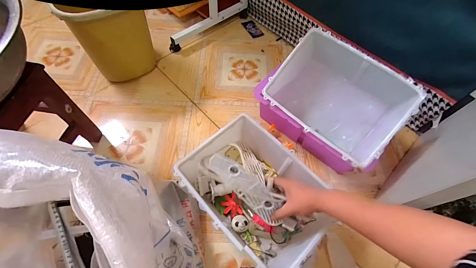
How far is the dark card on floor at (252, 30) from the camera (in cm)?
103.1
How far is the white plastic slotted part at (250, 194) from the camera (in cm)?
52.1
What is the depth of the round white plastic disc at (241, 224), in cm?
61.5
